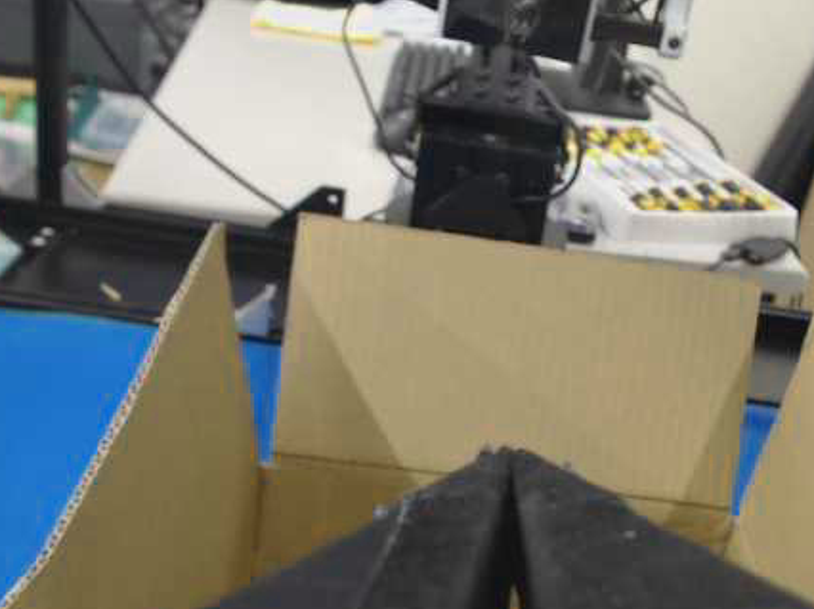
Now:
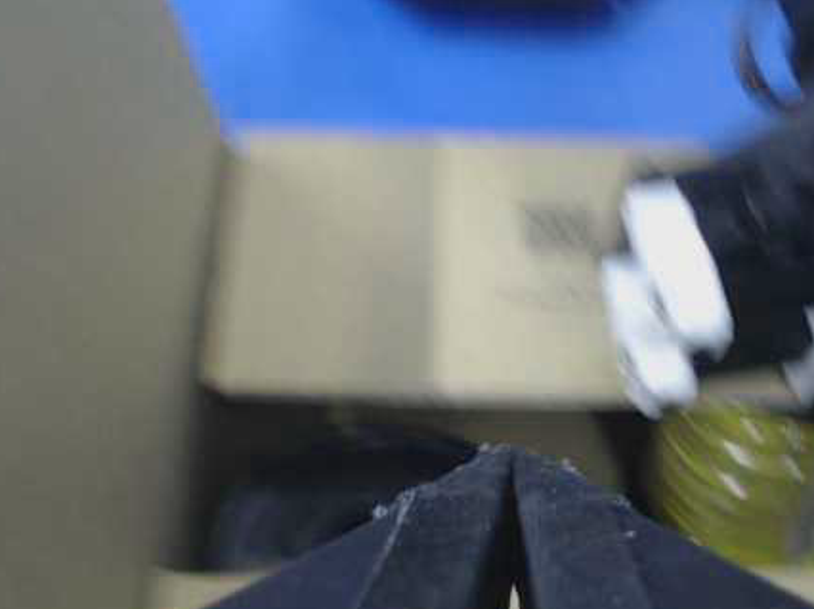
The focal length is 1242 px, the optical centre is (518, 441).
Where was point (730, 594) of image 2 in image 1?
on the gripper
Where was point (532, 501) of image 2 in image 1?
on the gripper
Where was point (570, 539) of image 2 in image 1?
on the gripper
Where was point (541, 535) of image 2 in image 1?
on the gripper
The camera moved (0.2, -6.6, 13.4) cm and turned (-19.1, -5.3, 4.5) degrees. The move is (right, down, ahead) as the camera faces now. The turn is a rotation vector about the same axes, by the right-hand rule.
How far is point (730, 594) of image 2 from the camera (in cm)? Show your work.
Match in image 1: it moves with the camera, so can't triangulate
Depth by eye ≈ 10.5 cm
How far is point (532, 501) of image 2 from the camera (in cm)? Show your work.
Match in image 1: it moves with the camera, so can't triangulate
Depth by eye ≈ 13.5 cm
